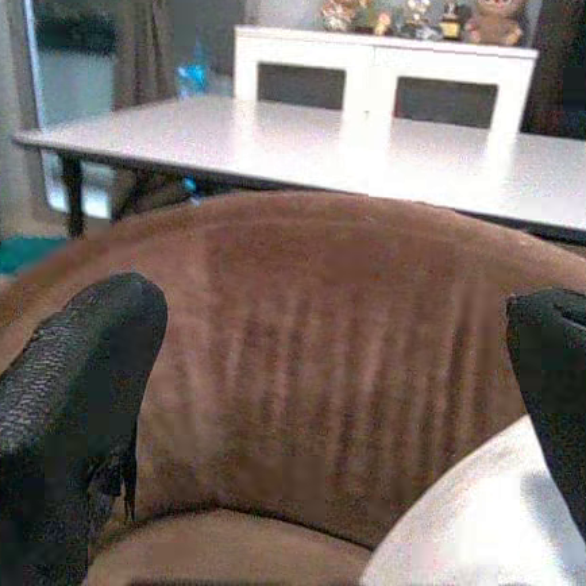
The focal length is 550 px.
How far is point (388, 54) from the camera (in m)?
1.245
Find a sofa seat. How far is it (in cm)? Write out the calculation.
Pixel: (208, 558)
Edges: (105, 547), (359, 546)
Size in the image = √((359 - 105)² + (547 - 546)²) = 254 px
True size ≈ 28.8 cm
Depth = focal length × true size / size in the image = 550 × 28.8 / 254 = 62.4 cm
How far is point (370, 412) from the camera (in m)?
0.597
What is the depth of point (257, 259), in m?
0.632
